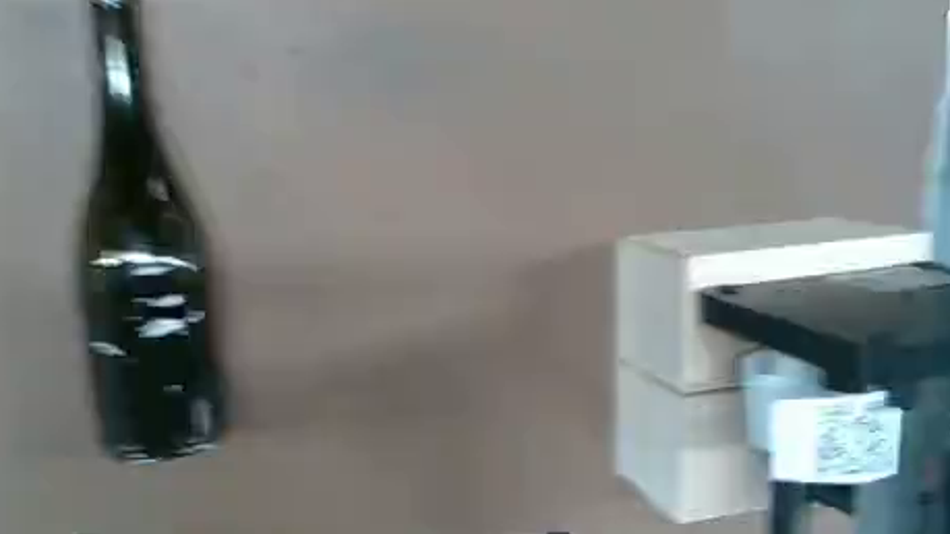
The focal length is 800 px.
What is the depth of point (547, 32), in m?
0.58
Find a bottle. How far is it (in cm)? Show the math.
Pixel: (143, 282)
Endpoints: (84, 226), (193, 211)
Span in pixels = √((193 − 84)² + (226 − 211)²) = 110 px
True span ≈ 6.6 cm
Depth = focal length × true span ÷ span in pixels = 800 × 6.6 ÷ 110 = 48.0 cm
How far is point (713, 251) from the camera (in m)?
0.55
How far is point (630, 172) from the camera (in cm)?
61.9
